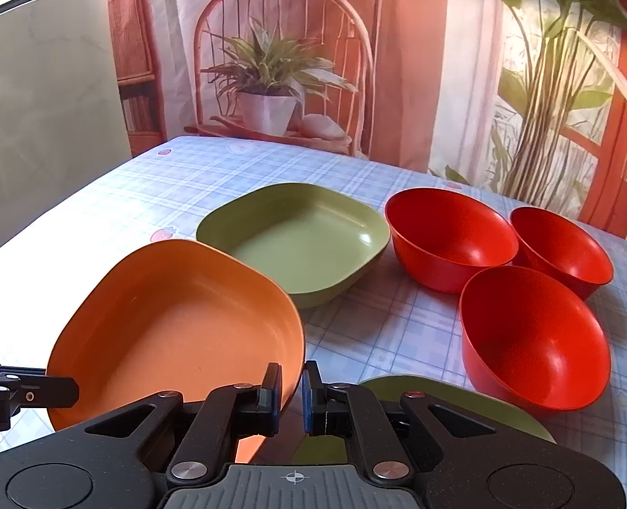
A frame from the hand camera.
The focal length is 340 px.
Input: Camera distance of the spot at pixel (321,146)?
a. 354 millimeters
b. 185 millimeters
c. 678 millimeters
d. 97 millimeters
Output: c.
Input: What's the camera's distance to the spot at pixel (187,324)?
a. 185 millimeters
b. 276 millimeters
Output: a.
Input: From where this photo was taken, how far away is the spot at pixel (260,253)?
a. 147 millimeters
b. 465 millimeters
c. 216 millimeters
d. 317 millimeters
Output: d.
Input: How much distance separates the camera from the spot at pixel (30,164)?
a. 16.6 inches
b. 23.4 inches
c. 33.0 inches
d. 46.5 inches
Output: c.
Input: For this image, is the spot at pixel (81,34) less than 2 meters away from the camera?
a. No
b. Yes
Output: b.
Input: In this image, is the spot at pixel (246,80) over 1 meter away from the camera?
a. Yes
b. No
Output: b.
